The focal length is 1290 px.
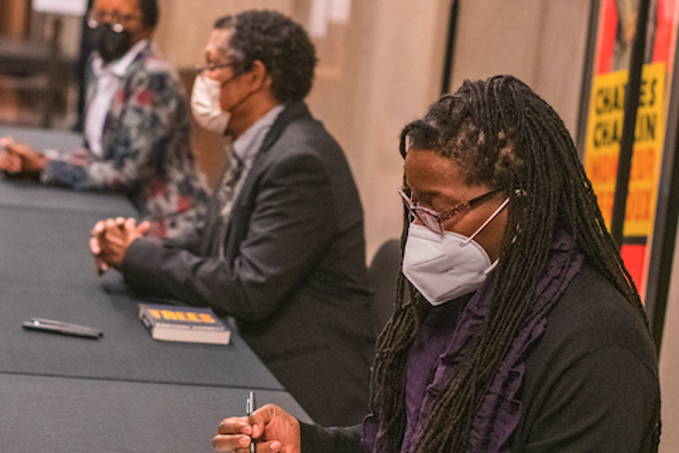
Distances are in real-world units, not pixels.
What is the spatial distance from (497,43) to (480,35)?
8 cm

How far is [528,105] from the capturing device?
1998 mm

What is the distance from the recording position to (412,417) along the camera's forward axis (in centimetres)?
209

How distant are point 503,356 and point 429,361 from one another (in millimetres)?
202

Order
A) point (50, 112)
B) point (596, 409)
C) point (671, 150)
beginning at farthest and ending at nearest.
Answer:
point (50, 112) → point (671, 150) → point (596, 409)

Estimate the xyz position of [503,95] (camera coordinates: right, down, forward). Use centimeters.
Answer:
(25, -20, 200)

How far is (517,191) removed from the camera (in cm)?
195

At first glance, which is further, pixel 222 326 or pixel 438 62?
pixel 438 62

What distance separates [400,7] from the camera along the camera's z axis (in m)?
6.22

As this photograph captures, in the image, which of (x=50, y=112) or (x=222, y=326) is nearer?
(x=222, y=326)

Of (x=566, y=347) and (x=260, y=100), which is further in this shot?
(x=260, y=100)

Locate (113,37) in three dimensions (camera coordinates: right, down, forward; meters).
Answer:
(-0.92, -0.77, 5.18)

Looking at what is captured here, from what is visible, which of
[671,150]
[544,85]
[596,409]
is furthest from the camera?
[544,85]

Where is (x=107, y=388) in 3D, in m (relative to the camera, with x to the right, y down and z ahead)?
(-0.45, 0.31, 2.48)

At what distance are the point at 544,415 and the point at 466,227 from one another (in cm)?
32

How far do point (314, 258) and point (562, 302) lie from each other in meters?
1.49

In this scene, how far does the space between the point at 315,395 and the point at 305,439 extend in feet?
3.67

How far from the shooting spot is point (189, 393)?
8.29ft

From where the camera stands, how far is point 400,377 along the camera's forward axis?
2.17m

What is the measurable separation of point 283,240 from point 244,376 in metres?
0.63

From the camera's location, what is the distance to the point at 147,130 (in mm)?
4654

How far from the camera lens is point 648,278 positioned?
3642 millimetres

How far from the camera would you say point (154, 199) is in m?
4.71
